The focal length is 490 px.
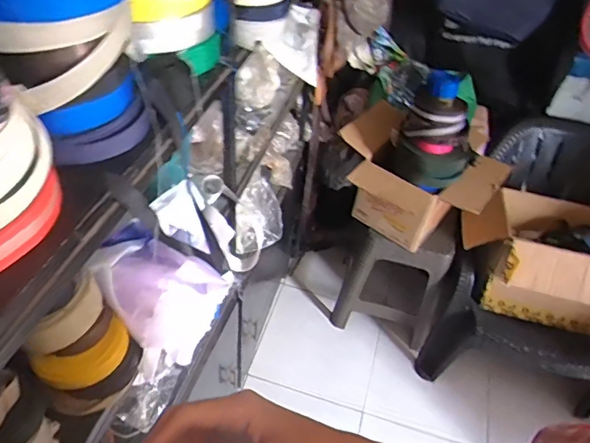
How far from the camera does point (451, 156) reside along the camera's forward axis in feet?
4.171

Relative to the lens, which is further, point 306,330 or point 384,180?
point 306,330

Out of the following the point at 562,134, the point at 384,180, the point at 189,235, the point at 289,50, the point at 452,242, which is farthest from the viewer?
the point at 562,134

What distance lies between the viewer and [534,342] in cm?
148.4

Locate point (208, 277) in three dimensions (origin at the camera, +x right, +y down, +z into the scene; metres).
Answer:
(-0.113, 0.073, 0.640)

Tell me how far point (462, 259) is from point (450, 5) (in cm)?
74.1

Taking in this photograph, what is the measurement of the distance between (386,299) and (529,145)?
0.723m

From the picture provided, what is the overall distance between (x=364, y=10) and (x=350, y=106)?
0.349 meters

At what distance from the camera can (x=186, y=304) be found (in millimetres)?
739

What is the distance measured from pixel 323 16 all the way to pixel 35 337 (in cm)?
93.9

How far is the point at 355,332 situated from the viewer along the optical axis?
1.756 meters

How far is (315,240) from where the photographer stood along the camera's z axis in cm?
209.8

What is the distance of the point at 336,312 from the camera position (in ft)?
5.947

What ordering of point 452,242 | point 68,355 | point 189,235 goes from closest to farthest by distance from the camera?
1. point 68,355
2. point 189,235
3. point 452,242

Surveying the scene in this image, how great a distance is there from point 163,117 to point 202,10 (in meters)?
0.164

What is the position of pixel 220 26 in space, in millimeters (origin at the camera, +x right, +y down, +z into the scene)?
(-99, -259, 650)

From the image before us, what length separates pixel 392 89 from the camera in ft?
5.544

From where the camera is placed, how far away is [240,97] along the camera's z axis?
3.108 ft

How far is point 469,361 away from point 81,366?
1.291 metres

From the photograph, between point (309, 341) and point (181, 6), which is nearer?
point (181, 6)

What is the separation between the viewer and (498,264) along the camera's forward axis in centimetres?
140.7

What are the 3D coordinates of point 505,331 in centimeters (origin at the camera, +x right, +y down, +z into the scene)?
(63.0, 33.1, 146.3)
